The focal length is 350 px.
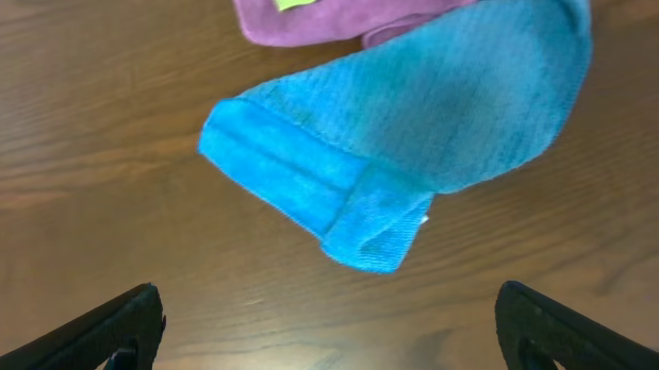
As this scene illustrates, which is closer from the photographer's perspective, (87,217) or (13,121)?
(87,217)

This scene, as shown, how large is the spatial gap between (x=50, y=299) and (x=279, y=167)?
0.235 meters

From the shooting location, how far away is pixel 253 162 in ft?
0.922

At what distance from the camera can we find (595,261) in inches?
9.17

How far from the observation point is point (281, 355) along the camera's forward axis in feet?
0.838

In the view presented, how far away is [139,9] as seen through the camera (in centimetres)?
33.9

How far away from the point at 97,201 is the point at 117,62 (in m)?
0.138

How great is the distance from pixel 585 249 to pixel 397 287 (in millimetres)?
129

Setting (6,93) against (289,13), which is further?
(6,93)

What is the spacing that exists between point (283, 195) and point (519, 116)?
18.0cm

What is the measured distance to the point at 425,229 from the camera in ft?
0.837

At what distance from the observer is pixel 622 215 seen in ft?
0.772

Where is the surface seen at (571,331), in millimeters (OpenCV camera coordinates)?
(46, 28, 66)

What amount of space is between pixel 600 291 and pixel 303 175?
0.715ft

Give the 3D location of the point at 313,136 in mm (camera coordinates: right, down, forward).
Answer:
(-13, -38, 273)

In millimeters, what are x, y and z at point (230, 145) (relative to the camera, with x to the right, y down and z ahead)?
(-82, -33, 285)

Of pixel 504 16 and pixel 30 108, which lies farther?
pixel 30 108

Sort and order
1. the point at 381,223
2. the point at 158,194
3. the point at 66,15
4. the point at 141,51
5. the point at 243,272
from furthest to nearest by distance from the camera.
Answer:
the point at 66,15, the point at 141,51, the point at 158,194, the point at 243,272, the point at 381,223

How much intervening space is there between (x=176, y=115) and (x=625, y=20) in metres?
0.367

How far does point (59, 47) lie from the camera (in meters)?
0.348

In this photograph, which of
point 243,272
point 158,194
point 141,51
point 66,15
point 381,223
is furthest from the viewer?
point 66,15

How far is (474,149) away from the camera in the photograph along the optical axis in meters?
0.239

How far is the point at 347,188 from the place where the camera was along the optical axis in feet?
0.859
